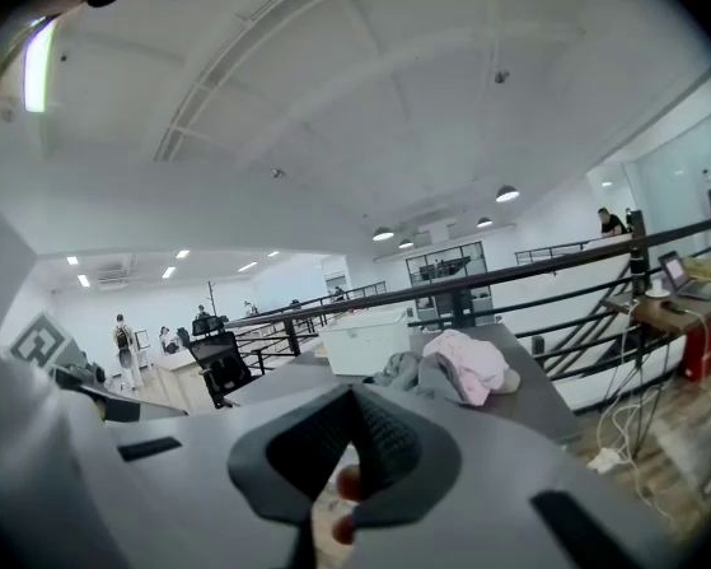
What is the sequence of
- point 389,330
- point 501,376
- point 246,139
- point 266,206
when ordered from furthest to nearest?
1. point 266,206
2. point 246,139
3. point 389,330
4. point 501,376

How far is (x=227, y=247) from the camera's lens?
267.0cm

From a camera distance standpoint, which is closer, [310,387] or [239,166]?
[310,387]

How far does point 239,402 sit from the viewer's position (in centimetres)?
64.6

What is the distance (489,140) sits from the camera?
2.809 metres

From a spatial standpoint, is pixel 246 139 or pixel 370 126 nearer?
pixel 246 139

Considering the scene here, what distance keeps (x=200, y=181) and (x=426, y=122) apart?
12.245 feet

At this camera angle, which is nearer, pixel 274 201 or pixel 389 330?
pixel 389 330

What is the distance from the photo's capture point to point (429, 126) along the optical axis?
2.691 meters

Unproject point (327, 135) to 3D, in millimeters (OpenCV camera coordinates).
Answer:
(-451, -2434, 2692)

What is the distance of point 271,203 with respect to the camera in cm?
332.0

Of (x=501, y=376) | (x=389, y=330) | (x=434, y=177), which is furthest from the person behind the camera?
(x=434, y=177)

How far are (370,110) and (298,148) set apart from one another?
1.320 meters

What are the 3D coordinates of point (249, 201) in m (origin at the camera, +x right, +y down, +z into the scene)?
(-1.821, -1.441, 2.952)

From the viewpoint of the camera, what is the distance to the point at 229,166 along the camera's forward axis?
8.577 feet

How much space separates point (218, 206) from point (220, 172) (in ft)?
1.980

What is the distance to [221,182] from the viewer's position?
2.522 metres

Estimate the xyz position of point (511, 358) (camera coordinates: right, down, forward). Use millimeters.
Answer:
(541, 251, 533)

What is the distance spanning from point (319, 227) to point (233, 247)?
2.155 meters

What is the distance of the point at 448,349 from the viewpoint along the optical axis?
19.79 inches

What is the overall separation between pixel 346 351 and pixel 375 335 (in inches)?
6.11

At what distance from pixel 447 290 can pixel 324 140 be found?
10.382ft

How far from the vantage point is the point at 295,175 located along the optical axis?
11.339 ft
